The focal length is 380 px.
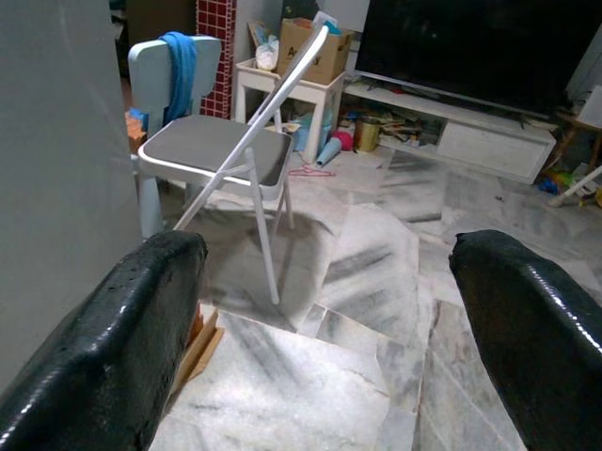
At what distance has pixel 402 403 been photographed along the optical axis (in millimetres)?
936

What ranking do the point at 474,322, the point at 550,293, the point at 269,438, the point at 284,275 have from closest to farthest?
the point at 550,293, the point at 474,322, the point at 269,438, the point at 284,275

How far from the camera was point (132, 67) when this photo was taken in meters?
0.964

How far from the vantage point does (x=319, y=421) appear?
0.872 m

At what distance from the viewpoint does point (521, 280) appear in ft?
0.237

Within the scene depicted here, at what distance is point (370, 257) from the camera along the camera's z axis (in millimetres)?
1390

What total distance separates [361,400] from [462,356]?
1.145ft

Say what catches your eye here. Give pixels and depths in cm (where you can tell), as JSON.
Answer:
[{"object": "blue cloth", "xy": [182, 65], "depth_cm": 107.0}, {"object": "cardboard box", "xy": [331, 62]}, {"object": "low white television stand", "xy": [488, 137]}, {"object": "dark screen", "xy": [470, 47]}]

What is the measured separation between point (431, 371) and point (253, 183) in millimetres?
687

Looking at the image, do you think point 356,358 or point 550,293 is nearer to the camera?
point 550,293

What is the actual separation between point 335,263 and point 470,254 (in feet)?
4.111

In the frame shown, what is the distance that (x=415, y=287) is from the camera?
1.289 metres

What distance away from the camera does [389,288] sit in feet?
4.155

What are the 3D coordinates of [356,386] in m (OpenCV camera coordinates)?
(0.142, 0.416, 0.956)

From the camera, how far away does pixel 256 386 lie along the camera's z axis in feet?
3.017

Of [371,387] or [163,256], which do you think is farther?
[371,387]

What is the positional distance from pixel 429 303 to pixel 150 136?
3.343ft

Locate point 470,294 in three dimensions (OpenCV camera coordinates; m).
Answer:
(0.042, 0.018, 0.092)
